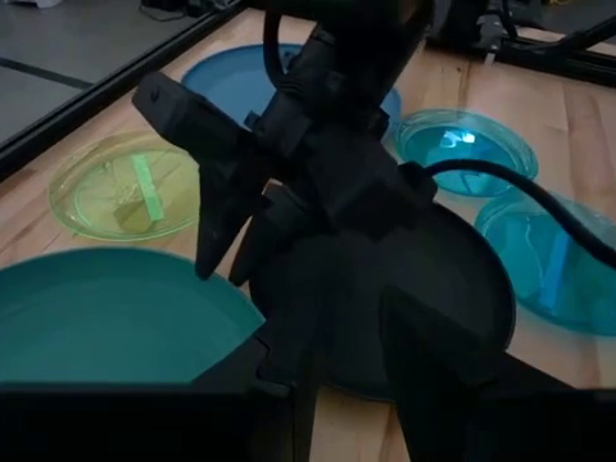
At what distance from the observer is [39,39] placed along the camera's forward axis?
2.607 metres

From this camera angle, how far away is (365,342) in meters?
0.299

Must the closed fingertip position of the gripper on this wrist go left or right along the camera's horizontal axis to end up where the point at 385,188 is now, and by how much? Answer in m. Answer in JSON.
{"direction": "right", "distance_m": 0.025}

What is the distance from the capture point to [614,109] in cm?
56.4

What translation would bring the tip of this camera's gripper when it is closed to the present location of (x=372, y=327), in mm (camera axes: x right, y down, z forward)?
(36, 52, 199)

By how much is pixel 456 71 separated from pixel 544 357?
45.3cm

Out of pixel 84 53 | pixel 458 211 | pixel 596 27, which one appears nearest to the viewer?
pixel 458 211

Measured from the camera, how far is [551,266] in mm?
358

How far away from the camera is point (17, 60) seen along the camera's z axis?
7.868ft

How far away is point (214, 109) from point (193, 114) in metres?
0.015

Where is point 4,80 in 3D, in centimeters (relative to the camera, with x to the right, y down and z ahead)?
(-162.4, -80.7, 224.7)

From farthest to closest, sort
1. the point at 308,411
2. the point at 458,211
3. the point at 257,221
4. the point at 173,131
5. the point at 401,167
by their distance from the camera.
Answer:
the point at 458,211 > the point at 257,221 > the point at 401,167 > the point at 173,131 > the point at 308,411

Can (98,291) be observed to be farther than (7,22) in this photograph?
No

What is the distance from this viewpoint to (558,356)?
11.90 inches

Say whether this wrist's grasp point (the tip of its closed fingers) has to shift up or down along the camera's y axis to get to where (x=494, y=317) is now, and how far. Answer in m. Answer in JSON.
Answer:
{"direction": "down", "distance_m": 0.045}

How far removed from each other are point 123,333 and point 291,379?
260 millimetres

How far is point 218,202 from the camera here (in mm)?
243

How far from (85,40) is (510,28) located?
276.6cm

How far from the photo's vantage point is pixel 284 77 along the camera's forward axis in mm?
236

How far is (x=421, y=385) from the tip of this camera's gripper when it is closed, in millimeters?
35

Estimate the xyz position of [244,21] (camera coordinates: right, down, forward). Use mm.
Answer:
(-103, -339, 675)

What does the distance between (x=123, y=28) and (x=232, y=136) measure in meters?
3.109

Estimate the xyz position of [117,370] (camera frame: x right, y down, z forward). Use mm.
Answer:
(-124, 90, 270)

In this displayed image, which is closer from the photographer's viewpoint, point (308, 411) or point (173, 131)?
point (308, 411)

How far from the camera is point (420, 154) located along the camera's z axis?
0.458 meters

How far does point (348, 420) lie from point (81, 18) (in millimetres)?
3393

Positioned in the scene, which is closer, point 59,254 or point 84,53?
point 59,254
